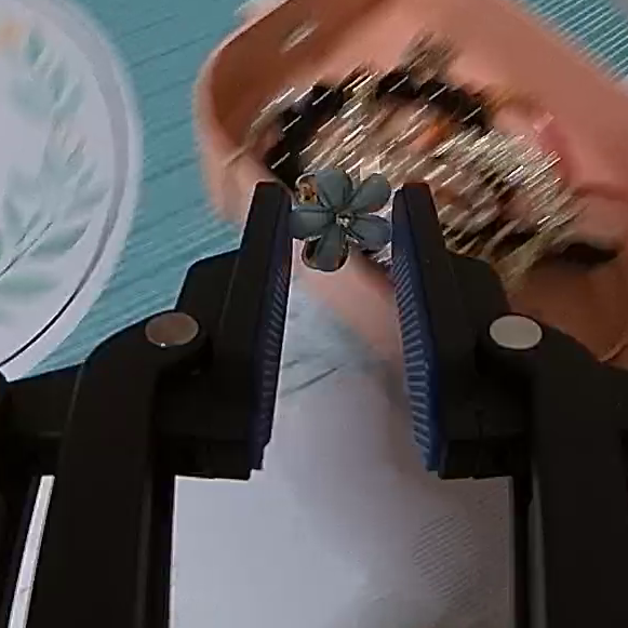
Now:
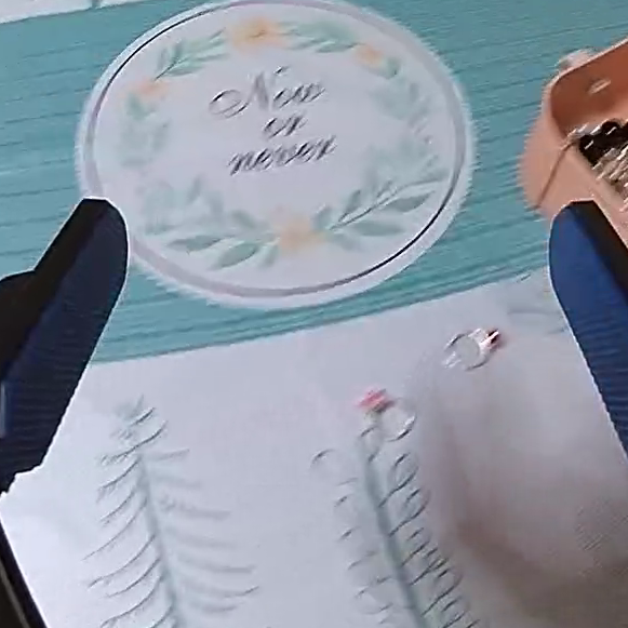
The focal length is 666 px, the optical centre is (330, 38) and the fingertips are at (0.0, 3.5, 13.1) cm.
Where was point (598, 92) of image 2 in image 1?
[299, 44]
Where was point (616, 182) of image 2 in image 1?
[337, 170]
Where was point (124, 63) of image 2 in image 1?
out of view
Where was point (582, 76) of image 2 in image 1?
[271, 26]
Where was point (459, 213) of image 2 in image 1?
[127, 247]
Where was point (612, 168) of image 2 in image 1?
[328, 150]
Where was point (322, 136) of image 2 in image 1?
out of view
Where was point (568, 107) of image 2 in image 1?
[254, 75]
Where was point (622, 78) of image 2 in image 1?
[335, 15]
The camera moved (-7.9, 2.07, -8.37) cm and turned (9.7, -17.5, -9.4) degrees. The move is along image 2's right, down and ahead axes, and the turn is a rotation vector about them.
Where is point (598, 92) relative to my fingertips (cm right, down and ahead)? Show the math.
Same point in image 1: (299, 44)
Lens distortion: too large to triangulate
Estimated depth ≈ 32.8 cm
Right of the camera ≈ 14.0 cm
Down from the camera ≈ 2.8 cm
Offset = (right, down, depth) - fingertips = (14.0, 2.8, 32.8) - (0.0, 3.5, 13.1) = (14.0, -0.7, 19.7) cm
Would closing now pinch that exact spot? no
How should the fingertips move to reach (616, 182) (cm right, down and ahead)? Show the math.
Same point in image 1: (337, 170)
Lens distortion: too large to triangulate
Estimated depth ≈ 29.5 cm
Right of the camera ≈ 13.8 cm
Down from the camera ≈ 6.9 cm
Offset = (right, down, depth) - fingertips = (13.8, 6.9, 29.5) - (0.0, 3.5, 13.1) = (13.8, 3.4, 16.4) cm
Would closing now pinch that exact spot? no
